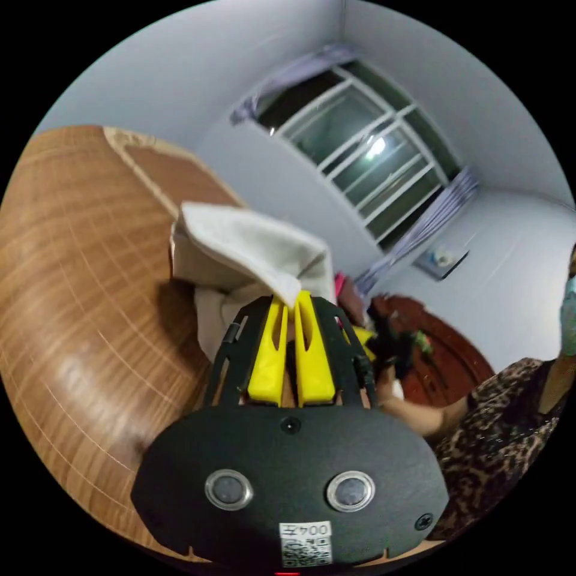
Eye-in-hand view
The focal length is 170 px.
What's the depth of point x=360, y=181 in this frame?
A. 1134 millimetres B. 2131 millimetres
B
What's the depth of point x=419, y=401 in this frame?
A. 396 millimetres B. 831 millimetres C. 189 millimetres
B
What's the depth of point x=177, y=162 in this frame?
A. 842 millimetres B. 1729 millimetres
A
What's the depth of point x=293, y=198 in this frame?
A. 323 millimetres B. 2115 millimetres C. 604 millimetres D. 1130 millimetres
B
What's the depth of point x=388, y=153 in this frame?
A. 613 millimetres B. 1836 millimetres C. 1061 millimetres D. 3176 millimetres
B
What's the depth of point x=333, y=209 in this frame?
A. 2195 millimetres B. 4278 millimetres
A
